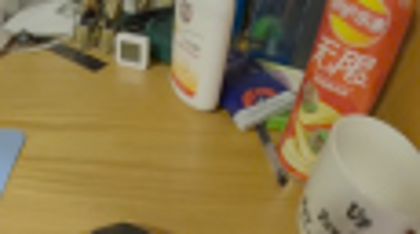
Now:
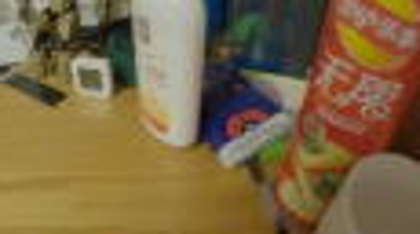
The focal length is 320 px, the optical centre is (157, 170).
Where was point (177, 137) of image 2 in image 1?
[202, 101]
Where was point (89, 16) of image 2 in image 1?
[129, 4]
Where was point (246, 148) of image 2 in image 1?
[257, 114]
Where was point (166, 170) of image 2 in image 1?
[190, 126]
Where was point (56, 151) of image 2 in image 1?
[98, 105]
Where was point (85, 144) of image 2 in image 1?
[123, 101]
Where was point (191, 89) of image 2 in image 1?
[218, 62]
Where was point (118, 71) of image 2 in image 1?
[154, 48]
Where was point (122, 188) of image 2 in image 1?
[153, 136]
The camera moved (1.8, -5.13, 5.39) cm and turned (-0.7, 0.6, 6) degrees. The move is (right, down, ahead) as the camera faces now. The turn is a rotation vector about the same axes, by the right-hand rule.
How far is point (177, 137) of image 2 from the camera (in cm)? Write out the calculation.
Match in image 1: (202, 101)
Lens distortion: small
With the camera's turn undone = (202, 101) rotated by (0.7, -0.6, -6) degrees = (191, 93)
Shift in y = 93 - 137 = -44 px
Pixels from centre = 93 - 170 = -77 px
Depth = (focal length · move down - pixels from centre · move ahead) / shift = (320 · (-5.13) - (-77) · 5.39) / (-44) = (-1641.6 - (-415.03)) / (-44) = -1226.57 / (-44) = 27.9 cm
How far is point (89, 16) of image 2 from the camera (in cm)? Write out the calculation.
Match in image 1: (129, 4)
Lens distortion: too large to triangulate
Estimated depth ≈ 42.1 cm
